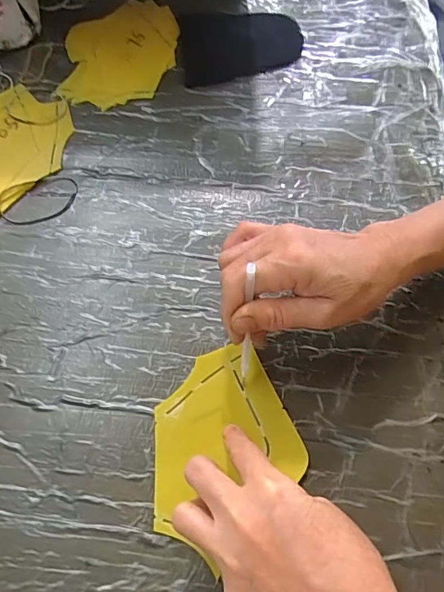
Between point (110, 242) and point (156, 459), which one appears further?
point (110, 242)

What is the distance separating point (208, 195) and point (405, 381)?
222 mm

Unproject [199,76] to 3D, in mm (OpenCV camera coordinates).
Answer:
(-23, -220, 448)

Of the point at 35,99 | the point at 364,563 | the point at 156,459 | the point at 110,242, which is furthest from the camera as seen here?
the point at 35,99

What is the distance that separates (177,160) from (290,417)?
247 millimetres

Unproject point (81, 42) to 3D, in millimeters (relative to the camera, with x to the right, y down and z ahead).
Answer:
(-145, -261, 458)

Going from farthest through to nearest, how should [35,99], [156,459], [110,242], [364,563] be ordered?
[35,99]
[110,242]
[156,459]
[364,563]

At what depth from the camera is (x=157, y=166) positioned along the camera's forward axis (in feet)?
1.353

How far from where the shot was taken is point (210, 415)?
33.0 cm

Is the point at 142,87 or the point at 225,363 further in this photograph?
the point at 142,87

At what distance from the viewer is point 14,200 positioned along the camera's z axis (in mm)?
397

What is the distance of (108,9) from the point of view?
1.600 ft

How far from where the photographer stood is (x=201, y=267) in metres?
0.376

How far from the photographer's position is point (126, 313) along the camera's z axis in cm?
36.3

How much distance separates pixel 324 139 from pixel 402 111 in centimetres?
8.2

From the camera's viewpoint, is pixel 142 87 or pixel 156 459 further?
pixel 142 87

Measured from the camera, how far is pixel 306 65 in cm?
45.3

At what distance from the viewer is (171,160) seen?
1.361 feet

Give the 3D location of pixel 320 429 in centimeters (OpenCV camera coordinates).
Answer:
(7.0, 9.5, 32.7)

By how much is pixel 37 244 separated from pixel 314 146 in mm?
263

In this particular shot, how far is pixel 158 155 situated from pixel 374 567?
35.1cm

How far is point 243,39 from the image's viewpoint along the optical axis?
0.463 meters

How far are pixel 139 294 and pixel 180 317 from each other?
40mm
